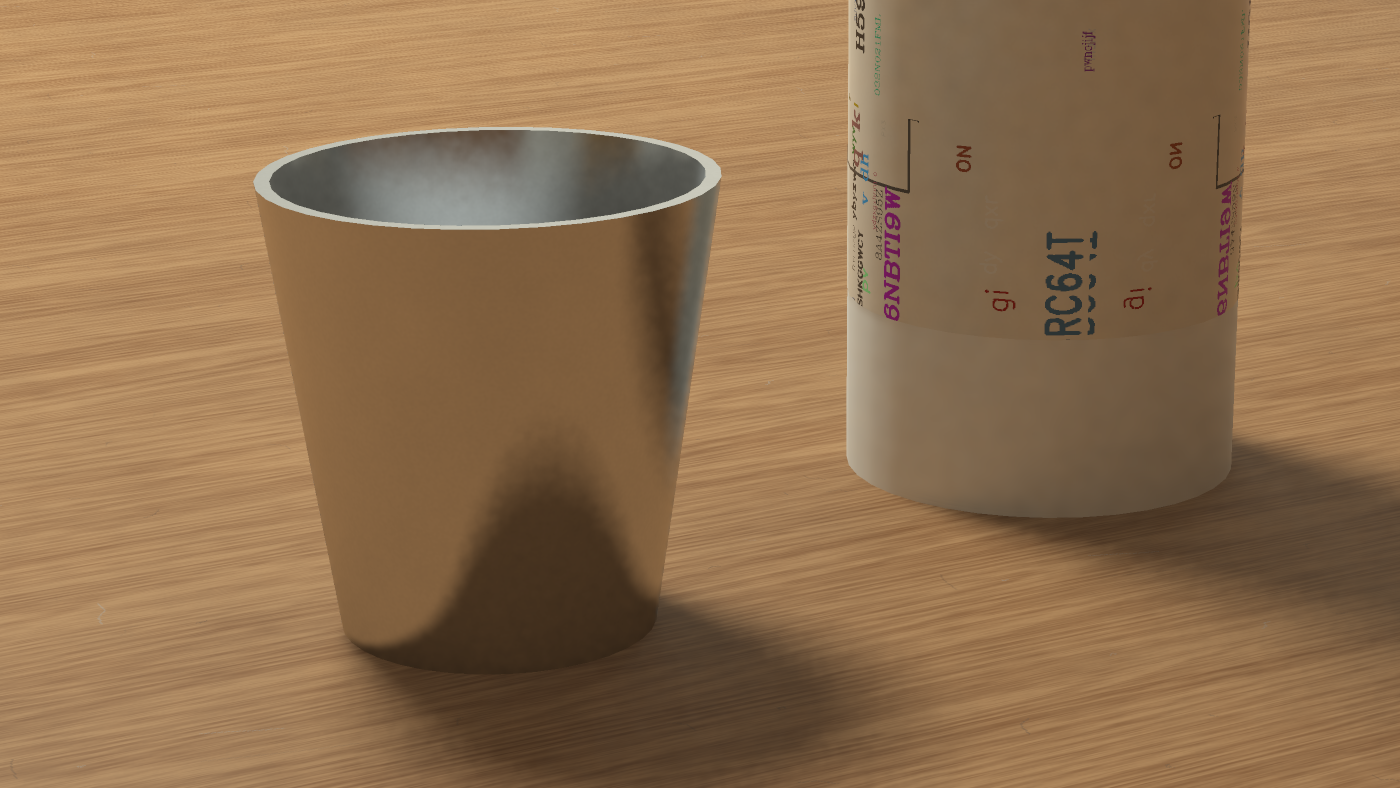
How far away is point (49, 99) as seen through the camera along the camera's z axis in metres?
1.160

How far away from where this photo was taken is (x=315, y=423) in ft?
2.032

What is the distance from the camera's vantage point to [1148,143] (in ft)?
2.259

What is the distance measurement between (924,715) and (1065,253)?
0.132 metres

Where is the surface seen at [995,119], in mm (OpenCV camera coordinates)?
(62, -58, 686)

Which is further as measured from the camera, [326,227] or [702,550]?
[702,550]

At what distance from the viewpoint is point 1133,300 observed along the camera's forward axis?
2.287ft

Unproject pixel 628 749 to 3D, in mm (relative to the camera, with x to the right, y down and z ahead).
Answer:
(-13, 64, 586)

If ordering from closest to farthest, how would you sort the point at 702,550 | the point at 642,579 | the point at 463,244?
the point at 463,244, the point at 642,579, the point at 702,550

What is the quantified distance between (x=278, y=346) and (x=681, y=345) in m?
0.250

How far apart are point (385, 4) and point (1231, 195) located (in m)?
0.692

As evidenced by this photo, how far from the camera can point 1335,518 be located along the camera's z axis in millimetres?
707

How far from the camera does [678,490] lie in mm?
728

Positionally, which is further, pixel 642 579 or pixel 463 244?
pixel 642 579

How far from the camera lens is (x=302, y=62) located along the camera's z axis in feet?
4.019

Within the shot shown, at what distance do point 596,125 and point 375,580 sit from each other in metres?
0.506

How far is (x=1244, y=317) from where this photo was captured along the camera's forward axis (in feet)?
2.842

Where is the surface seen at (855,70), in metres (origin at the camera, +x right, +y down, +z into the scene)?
(0.034, -0.071, 0.716)

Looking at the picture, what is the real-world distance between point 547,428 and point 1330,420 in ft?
0.818

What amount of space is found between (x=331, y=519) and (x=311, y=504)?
3.71 inches

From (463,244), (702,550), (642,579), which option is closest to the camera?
(463,244)

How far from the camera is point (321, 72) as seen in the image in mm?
1206
